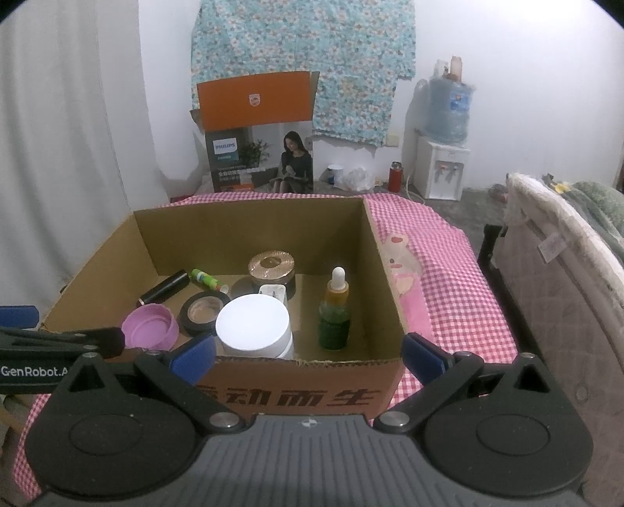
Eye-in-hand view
the purple lid at pixel x=150, y=326 camera distance (cm): 32
measured depth of the dropper bottle at pixel x=335, y=312 (cm): 26
the spot at pixel x=384, y=160 compared to the open cardboard box at pixel x=384, y=265, nearer: open cardboard box at pixel x=384, y=265
front-most of the white-lidded jar at pixel x=254, y=326, the green glue stick at pixel x=209, y=280: white-lidded jar
range to the black tape roll at pixel x=203, y=310 (cm): 34
the spot at pixel x=480, y=112 camera depth (cm): 147
the black tube at pixel x=164, y=293 depth estimate (cm): 36
excess range of the gold-lidded jar at pixel x=271, y=269 relative to the spot at pixel x=190, y=354 (cm): 24
